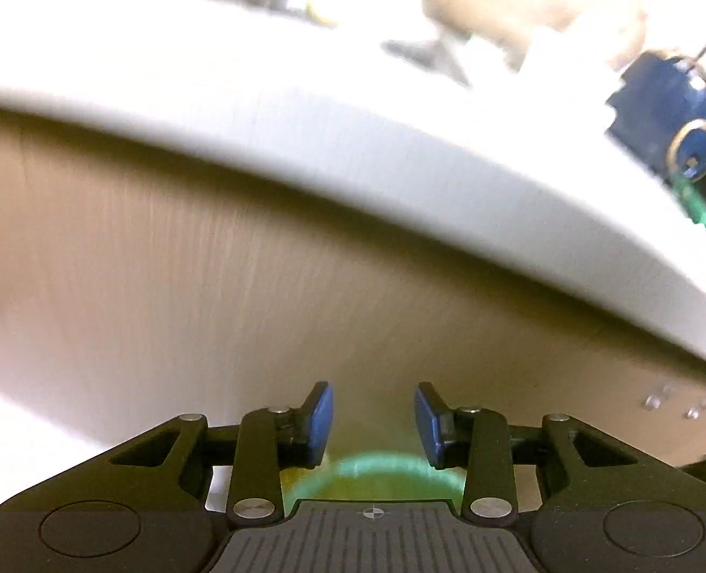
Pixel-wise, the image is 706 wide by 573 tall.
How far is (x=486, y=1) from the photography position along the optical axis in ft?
1.707

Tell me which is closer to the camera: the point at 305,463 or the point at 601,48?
the point at 305,463

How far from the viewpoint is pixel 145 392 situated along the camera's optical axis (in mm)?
292

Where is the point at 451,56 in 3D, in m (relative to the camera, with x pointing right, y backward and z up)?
(0.147, -0.531, 0.354)

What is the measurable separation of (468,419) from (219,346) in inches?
8.02

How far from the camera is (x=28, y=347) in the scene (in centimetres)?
26.6

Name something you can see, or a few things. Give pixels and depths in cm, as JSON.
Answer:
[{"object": "blue can", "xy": [676, 117], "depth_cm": 43.5}]

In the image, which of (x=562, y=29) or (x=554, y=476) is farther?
(x=562, y=29)

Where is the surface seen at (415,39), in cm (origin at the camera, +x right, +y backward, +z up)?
(9.9, -57.4, 41.1)

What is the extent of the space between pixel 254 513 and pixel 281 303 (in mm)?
189

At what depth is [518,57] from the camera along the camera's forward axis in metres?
0.558

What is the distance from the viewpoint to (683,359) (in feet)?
0.919

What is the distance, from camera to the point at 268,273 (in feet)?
0.754

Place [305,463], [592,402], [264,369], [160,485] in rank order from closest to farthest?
[160,485], [305,463], [264,369], [592,402]

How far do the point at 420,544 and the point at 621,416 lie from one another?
400 mm

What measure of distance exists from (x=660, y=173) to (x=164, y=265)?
69.0 centimetres

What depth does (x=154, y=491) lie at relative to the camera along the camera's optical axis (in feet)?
0.197

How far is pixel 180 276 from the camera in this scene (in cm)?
23.1
